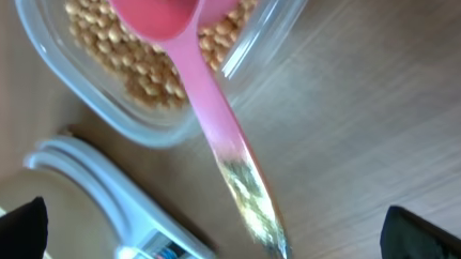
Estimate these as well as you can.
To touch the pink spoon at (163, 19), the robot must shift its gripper 0.023 meters left, 0.038 meters up and 0.075 meters forward.
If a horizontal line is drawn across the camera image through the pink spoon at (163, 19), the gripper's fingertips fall below it.
